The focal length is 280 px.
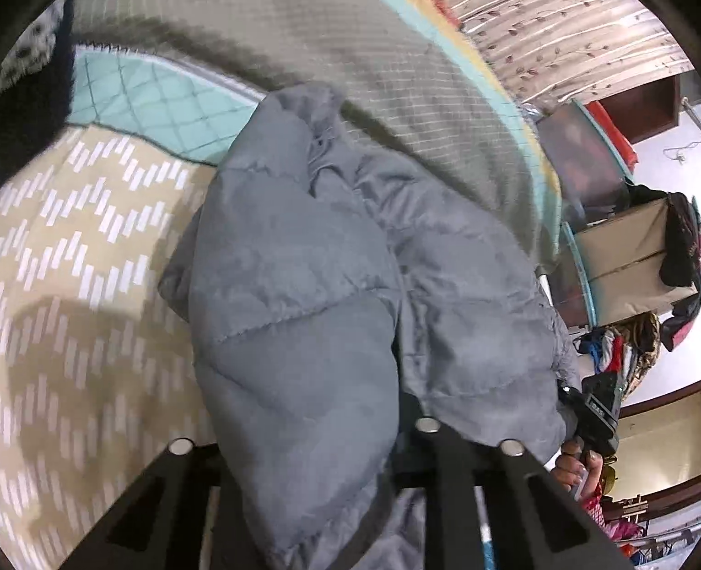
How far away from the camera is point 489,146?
364mm

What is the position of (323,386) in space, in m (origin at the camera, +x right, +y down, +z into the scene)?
(-0.007, 0.025, 0.068)

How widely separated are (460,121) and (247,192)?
1.112 ft

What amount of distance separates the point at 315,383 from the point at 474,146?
0.41 metres

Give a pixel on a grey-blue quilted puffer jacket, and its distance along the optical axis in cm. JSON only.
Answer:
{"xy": [308, 275], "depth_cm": 8.9}

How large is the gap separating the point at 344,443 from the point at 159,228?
4.93 inches

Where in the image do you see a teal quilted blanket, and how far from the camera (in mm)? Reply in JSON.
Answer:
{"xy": [162, 101], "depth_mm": 121}

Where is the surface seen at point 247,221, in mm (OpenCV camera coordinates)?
(-34, -21, 88)

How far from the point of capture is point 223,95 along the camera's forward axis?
15.4cm

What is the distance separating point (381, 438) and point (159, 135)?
18.7cm

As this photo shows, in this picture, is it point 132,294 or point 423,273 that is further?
point 423,273

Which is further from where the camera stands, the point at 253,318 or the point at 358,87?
the point at 358,87

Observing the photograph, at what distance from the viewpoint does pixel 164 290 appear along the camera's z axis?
104 mm

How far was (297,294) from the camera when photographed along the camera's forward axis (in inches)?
3.33

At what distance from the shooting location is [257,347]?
70 millimetres

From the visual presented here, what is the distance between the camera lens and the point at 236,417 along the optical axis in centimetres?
6.2

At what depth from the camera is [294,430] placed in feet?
0.19

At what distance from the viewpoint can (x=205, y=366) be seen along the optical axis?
2.81 inches

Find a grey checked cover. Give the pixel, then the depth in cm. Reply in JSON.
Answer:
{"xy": [413, 83], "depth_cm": 24.9}

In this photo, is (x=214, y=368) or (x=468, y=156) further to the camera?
(x=468, y=156)
